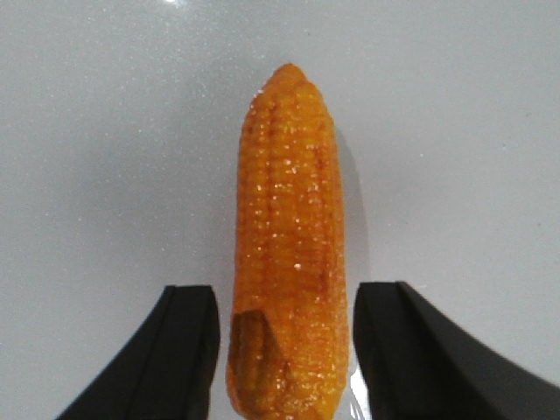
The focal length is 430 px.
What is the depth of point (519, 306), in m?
0.177
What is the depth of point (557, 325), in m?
0.176
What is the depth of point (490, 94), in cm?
17.6
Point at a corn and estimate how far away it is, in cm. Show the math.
Position in the image: (289, 345)
Edges: (237, 240), (343, 246)
Size in the image = sqrt((343 - 237)**2 + (246 - 240)**2) = 106 px
Real size ~ 3.7 cm
Distance from the camera = focal length * real size / size in the image = 430 * 3.7 / 106 = 15.0 cm
